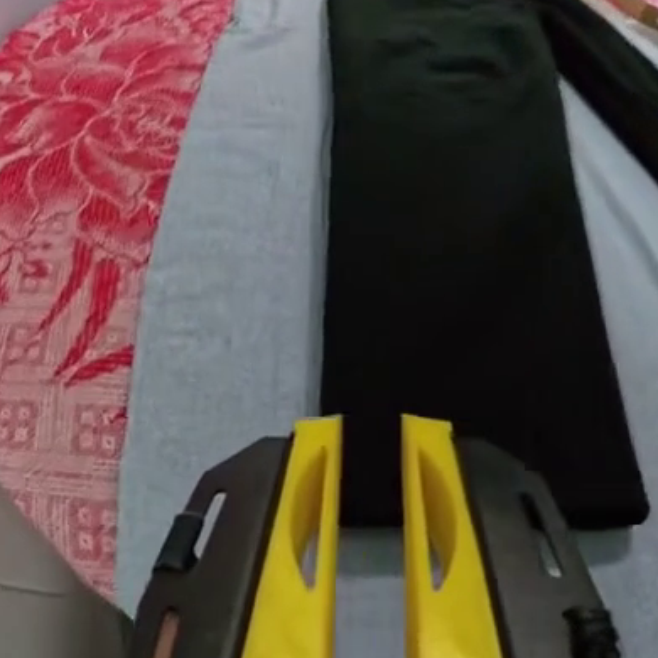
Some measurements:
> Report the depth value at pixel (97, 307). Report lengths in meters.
0.306 m
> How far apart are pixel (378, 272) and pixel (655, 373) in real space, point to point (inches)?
9.5 in
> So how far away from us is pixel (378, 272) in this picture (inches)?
12.9 in
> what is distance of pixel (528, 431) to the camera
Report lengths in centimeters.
27.1 cm
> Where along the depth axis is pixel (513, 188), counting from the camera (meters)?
0.397 m
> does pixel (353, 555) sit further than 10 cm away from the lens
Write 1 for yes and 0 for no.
1
